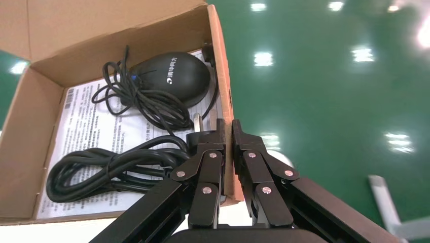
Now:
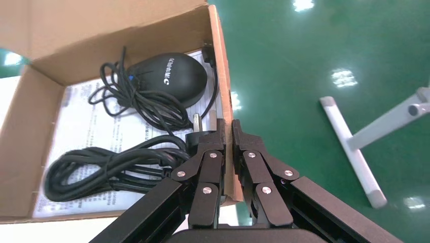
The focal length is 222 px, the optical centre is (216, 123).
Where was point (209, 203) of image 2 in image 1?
on the gripper
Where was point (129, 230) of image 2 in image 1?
on the gripper
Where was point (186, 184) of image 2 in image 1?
on the gripper
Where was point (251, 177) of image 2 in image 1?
on the gripper
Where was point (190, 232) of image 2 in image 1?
on the gripper
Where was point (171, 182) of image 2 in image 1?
on the gripper
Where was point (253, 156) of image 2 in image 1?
on the gripper
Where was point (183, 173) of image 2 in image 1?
on the gripper
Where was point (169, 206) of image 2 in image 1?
on the gripper
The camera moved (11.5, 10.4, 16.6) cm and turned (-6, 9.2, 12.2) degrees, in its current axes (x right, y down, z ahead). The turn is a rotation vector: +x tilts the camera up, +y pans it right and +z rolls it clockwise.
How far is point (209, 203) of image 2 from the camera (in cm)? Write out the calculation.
Same point in image 1: it moves with the camera, so can't triangulate
Depth by eye ≈ 8.1 cm
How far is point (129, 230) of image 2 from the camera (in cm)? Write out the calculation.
Same point in image 1: it moves with the camera, so can't triangulate
Depth by eye ≈ 7.0 cm
